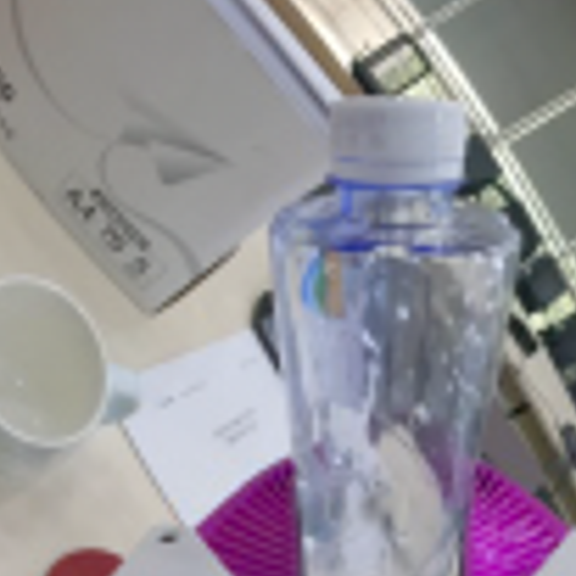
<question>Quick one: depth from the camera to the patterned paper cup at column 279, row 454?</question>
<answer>I can't find the patterned paper cup in this picture.</answer>
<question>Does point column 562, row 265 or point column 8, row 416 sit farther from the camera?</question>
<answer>Point column 562, row 265 is further.</answer>
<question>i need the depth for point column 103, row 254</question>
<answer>Approximately 37.6 centimetres.</answer>
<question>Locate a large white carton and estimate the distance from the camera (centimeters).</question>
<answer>column 142, row 86, 29.0 centimetres</answer>
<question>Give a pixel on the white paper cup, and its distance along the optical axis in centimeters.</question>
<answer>column 30, row 371, 24.1 centimetres</answer>
